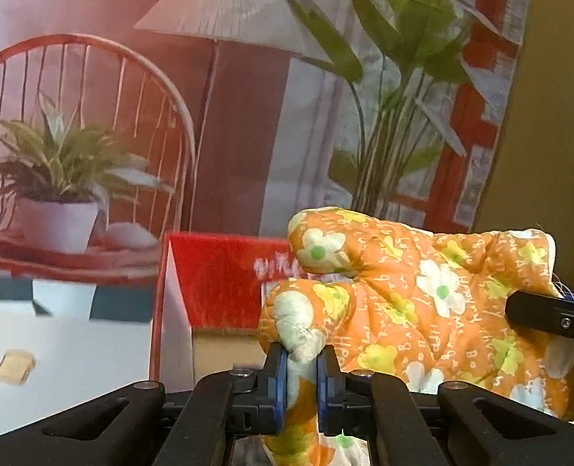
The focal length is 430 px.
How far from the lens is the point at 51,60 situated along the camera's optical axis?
0.50m

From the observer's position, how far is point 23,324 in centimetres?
41.9

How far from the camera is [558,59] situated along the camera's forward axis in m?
0.59

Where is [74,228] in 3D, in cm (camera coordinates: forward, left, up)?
(61.5, 33.3, 0.9)

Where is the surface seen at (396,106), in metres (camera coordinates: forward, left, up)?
(0.632, -0.169, 0.198)

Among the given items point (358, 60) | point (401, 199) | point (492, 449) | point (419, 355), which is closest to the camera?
point (492, 449)

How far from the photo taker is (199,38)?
539 mm

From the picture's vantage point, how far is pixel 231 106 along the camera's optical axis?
0.59 metres

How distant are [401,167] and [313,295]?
568 mm

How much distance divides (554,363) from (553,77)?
63.9 cm

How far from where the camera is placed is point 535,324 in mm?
178

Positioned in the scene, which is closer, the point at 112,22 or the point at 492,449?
the point at 492,449

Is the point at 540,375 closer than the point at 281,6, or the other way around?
the point at 540,375

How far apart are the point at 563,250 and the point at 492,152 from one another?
231 mm

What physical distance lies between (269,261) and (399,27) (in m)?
0.41

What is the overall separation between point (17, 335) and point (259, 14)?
1.675 feet

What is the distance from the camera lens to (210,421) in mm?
76

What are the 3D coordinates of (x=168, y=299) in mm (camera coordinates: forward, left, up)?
(335, 96, -53)

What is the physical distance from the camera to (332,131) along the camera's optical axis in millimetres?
635

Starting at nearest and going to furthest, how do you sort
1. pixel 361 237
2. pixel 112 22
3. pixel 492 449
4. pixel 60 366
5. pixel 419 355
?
pixel 492 449
pixel 419 355
pixel 361 237
pixel 60 366
pixel 112 22

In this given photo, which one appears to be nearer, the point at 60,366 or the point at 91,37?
the point at 60,366

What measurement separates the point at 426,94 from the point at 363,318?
0.56 m

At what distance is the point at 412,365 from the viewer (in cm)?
16.9
